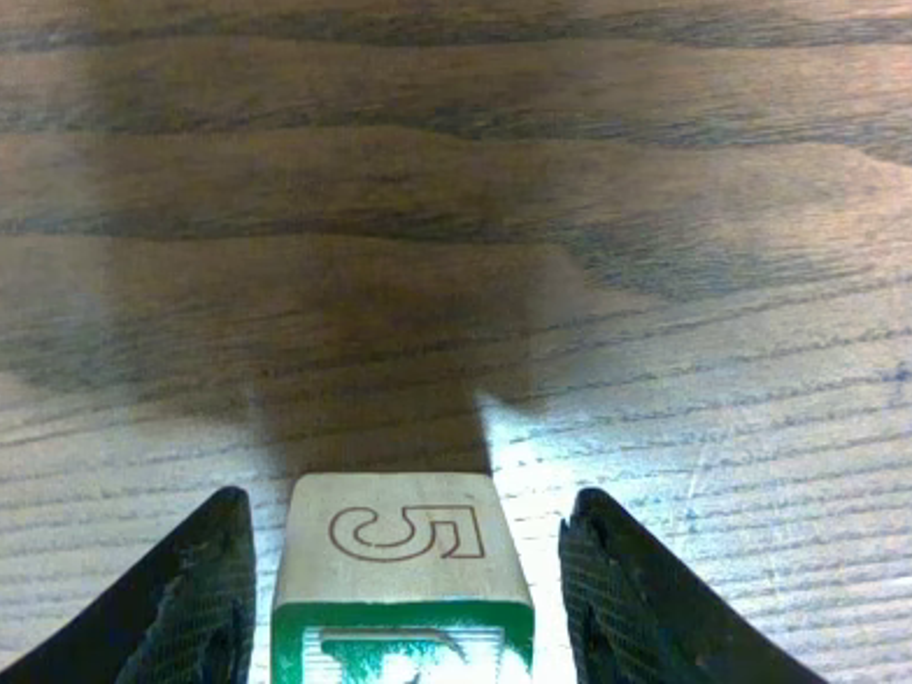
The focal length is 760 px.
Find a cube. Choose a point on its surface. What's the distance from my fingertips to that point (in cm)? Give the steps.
Where the fingertips would meet: pixel (396, 534), depth ~ 9.5 cm
Cube: pixel (401, 592), depth ~ 8.6 cm
Ahead = object depth - fingertip depth = 8.6 - 9.5 = -0.9 cm
Right of the fingertips ~ 0.1 cm
Down from the fingertips ~ 0.3 cm
Total distance = sqrt(ahead**2 + right**2 + down**2) = sqrt((-0.9)**2 + 0.1**2 + 0.3**2) = 1.0 cm
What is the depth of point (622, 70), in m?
0.102
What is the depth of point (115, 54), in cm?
9.9
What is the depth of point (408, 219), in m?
0.105
